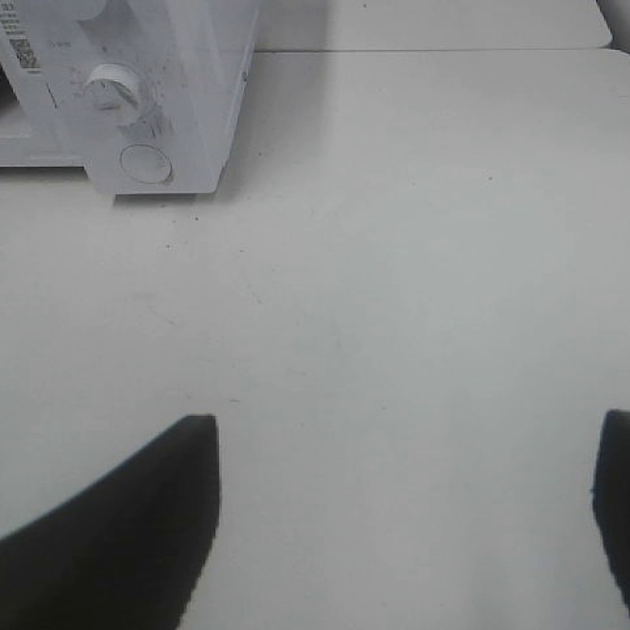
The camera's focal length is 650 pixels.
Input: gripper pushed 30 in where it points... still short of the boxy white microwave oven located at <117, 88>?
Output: No
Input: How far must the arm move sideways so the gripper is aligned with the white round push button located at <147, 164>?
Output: Left 7.3 in
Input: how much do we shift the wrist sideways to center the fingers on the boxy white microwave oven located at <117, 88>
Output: Left 7.1 in
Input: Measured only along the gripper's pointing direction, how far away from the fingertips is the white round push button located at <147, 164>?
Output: About 15.6 in
